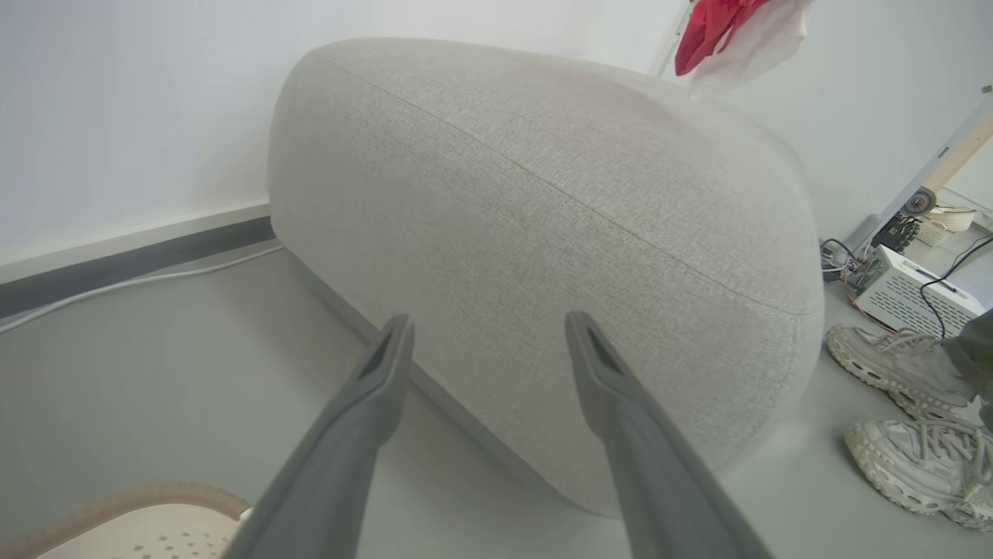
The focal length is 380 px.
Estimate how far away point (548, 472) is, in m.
0.33
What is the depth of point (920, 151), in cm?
108.6
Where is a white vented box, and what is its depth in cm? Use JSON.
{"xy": [916, 298], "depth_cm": 97.9}
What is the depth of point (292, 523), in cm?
5.5
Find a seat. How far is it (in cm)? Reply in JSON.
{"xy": [543, 233], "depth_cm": 26.9}
